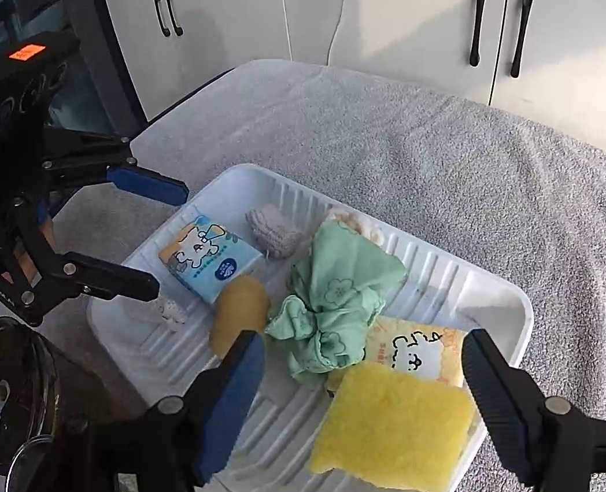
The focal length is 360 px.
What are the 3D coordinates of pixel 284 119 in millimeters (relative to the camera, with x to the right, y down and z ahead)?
(-25, -150, 406)

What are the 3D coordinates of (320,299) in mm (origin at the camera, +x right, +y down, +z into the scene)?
(7, 23, 153)

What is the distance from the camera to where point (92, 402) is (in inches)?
6.39

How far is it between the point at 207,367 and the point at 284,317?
0.356 feet

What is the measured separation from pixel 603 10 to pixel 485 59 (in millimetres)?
194

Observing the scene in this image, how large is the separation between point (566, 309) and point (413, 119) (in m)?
0.265

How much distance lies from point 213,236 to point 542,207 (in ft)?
0.925

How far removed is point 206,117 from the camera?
44.6cm

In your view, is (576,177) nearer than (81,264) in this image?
No

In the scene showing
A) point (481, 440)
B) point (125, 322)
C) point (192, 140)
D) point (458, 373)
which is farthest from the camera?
point (192, 140)

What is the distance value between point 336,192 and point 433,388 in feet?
0.676

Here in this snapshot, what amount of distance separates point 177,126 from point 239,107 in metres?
0.089

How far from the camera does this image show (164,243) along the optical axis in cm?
27.8

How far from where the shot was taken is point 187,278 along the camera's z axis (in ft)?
0.808

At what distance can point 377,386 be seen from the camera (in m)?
0.154

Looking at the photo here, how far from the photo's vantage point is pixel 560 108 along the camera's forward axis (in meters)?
0.374

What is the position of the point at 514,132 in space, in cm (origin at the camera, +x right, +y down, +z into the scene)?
(23.2, -13.0, 33.1)

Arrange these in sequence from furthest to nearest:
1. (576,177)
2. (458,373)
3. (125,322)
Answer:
1. (576,177)
2. (125,322)
3. (458,373)

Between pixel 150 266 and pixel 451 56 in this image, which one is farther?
pixel 451 56

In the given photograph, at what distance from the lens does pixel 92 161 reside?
7.98 inches

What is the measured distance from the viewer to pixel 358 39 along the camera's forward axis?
50.6 centimetres

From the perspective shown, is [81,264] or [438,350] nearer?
[81,264]

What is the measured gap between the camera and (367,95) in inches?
16.51
